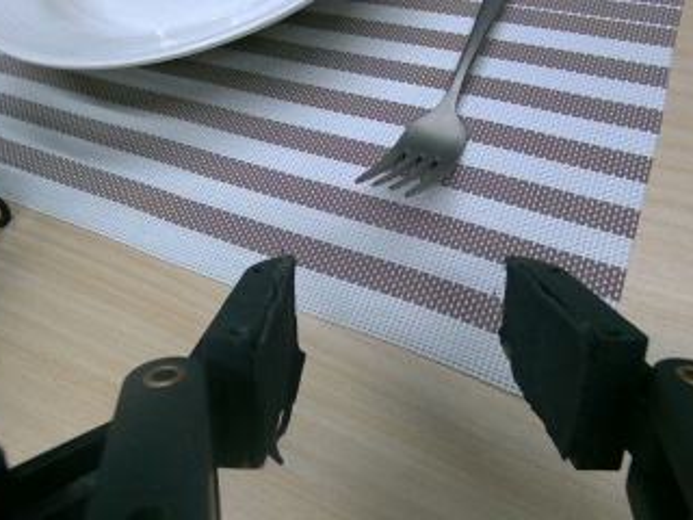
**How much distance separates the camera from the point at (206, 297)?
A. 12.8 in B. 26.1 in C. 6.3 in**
C

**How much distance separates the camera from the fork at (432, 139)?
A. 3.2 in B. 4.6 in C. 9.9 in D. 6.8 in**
D

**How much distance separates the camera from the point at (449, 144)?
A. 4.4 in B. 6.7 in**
B

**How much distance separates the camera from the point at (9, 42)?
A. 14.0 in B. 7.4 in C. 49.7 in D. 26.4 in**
B

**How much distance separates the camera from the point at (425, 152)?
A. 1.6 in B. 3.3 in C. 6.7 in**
C

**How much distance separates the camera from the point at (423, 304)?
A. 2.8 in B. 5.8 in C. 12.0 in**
B

